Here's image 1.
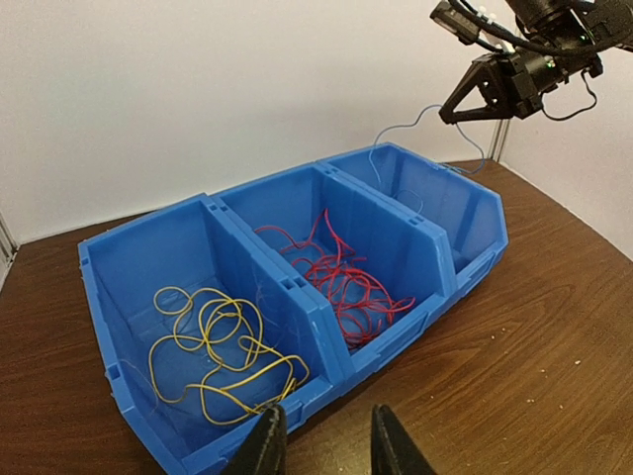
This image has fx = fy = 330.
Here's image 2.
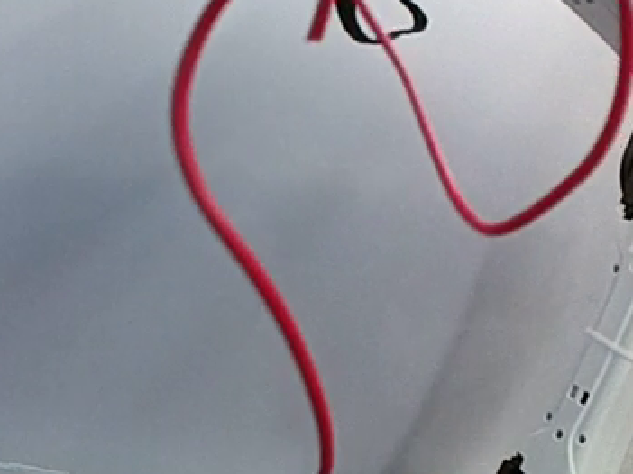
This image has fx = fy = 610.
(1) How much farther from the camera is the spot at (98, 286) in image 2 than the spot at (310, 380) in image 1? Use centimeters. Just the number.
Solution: 28.6
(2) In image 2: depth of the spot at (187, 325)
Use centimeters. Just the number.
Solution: 57.0
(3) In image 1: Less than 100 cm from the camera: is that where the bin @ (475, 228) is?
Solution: Yes
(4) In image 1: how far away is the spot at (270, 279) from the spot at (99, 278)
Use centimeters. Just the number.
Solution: 17.8
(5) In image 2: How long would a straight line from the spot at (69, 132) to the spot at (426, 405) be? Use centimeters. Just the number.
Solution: 44.4
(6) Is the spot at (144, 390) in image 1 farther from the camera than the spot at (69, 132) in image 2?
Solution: No
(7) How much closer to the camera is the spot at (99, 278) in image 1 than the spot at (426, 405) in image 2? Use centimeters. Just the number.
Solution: 32.6
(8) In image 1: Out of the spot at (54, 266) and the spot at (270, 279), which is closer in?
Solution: spot at (270, 279)
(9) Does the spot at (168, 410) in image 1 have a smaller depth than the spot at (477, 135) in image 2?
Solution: Yes
